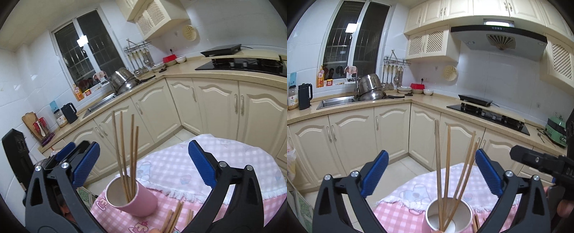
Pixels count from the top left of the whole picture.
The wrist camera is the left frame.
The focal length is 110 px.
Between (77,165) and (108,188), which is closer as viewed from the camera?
(77,165)

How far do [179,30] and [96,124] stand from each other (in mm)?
1543

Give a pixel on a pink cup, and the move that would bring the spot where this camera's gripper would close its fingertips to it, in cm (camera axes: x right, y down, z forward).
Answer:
[131, 202], offset (-2.3, 12.6, 1.4)

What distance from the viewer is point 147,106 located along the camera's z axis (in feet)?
3.852

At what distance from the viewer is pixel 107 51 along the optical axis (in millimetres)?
1454

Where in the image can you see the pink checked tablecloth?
[206, 202]

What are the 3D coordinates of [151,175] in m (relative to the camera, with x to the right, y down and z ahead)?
(0.022, 0.197, 0.295)

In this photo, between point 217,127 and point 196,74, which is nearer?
point 196,74

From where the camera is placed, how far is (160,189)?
0.764 ft

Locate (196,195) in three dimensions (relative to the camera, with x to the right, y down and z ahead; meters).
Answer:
(0.120, 0.198, 0.180)

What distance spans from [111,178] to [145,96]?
3.586 feet

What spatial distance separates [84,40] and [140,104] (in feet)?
4.413

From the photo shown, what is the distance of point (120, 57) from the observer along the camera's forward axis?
5.091 feet

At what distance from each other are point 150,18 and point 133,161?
1.527 meters

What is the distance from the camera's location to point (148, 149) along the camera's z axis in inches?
51.91

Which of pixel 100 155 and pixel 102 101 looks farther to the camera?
pixel 102 101

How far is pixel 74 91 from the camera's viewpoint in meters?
1.355

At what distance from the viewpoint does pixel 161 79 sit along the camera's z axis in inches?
45.34

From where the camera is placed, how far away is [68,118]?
1.097m
